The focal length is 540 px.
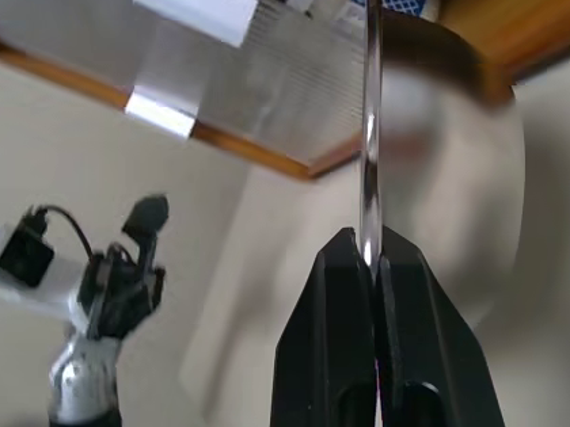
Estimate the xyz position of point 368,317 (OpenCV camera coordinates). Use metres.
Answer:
(0.012, 0.015, 0.078)

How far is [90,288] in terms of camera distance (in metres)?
0.450

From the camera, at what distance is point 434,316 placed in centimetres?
7.7

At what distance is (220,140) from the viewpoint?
498 mm

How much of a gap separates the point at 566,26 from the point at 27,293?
0.424 m

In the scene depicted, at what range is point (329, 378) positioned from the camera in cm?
6.9

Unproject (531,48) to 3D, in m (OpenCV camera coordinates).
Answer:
(0.111, -0.075, 0.232)

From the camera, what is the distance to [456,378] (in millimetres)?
68

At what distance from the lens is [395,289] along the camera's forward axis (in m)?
0.081

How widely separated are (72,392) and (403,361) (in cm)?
45.2

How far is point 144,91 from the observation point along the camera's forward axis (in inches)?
18.44

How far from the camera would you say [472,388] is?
0.221 feet

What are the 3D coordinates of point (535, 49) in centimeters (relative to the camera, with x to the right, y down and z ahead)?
(11.3, -7.4, 23.2)

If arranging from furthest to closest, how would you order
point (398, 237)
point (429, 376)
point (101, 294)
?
1. point (101, 294)
2. point (398, 237)
3. point (429, 376)

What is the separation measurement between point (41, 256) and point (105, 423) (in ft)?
0.509

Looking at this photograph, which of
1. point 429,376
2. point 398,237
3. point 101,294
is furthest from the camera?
point 101,294

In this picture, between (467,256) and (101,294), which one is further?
(101,294)

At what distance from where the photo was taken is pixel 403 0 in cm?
33.5

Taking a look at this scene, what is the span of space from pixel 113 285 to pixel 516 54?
356 mm

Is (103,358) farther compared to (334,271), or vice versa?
(103,358)

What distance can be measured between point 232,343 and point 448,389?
1.653ft
